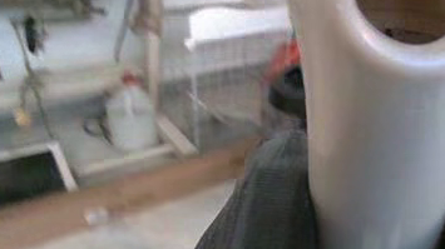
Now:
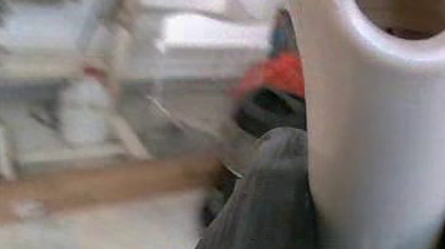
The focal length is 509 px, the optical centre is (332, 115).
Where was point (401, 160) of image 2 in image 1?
moved
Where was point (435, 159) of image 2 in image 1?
on the gripper
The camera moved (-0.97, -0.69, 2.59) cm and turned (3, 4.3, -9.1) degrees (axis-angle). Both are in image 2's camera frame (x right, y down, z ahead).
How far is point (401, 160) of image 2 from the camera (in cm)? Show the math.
Match in image 1: it moved, so can't triangulate
Estimated depth ≈ 6.4 cm
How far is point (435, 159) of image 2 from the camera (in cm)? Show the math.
Match in image 1: it moves with the camera, so can't triangulate
Estimated depth ≈ 6.5 cm
